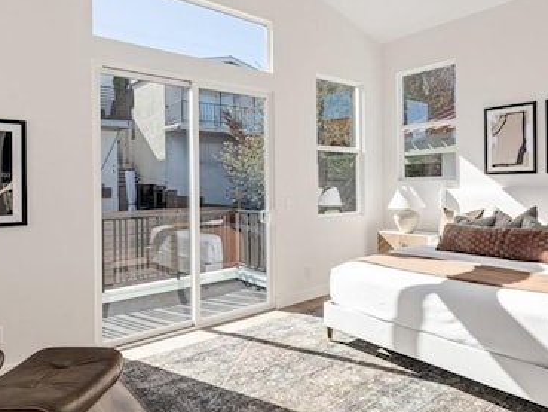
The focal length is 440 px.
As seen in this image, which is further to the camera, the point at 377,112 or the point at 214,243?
the point at 377,112

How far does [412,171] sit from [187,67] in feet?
9.88

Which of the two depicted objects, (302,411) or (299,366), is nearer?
(302,411)

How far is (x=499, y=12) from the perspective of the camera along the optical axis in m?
4.39

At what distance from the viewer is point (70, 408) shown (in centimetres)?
204

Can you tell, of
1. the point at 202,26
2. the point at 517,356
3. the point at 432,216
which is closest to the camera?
the point at 517,356

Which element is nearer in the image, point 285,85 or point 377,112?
point 285,85

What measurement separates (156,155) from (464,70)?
346 centimetres

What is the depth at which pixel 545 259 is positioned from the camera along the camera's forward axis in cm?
317

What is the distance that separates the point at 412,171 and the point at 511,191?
1338 millimetres

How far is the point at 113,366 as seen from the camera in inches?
94.4

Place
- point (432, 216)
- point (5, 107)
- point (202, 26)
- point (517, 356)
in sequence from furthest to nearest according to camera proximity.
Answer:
1. point (432, 216)
2. point (202, 26)
3. point (5, 107)
4. point (517, 356)

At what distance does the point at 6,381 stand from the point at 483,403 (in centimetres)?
259

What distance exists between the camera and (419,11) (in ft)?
15.6

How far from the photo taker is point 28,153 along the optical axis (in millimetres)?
3301

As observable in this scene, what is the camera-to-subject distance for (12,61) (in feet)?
10.5

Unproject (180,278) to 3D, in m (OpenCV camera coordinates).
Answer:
(-0.84, 0.67, 4.14)

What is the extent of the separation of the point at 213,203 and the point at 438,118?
289 centimetres

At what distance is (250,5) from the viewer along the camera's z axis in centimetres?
436

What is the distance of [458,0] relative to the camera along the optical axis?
14.5ft

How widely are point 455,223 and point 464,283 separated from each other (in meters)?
1.36

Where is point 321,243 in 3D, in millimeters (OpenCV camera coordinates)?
(573, 428, 5057)

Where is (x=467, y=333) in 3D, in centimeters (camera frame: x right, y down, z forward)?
(120, 79, 261)
